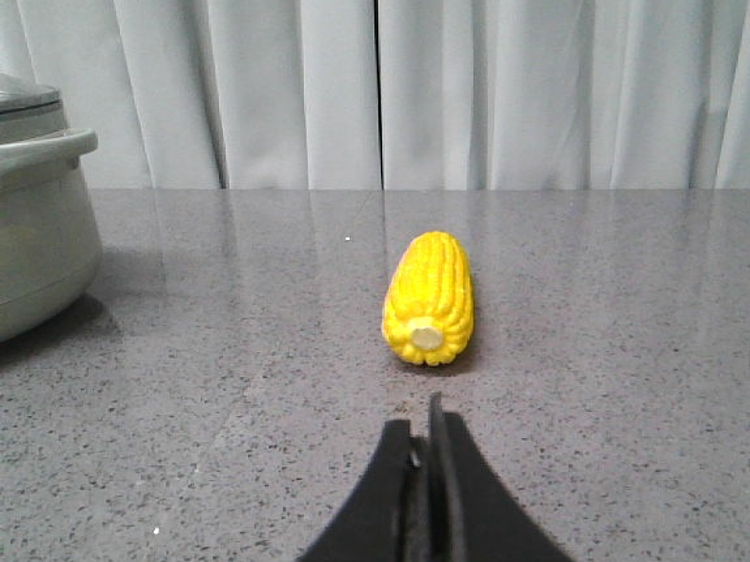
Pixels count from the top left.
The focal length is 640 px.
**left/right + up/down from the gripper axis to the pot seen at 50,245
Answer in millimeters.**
Left: 222 millimeters, down: 40 millimeters.

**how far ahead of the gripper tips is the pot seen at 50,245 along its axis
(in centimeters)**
27.2 centimeters.

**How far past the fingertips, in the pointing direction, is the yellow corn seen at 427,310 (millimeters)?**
218 millimeters.

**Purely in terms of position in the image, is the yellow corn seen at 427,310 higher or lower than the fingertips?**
Higher.

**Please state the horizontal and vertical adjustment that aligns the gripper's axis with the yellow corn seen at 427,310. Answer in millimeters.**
Right: 3 millimeters, down: 59 millimeters.

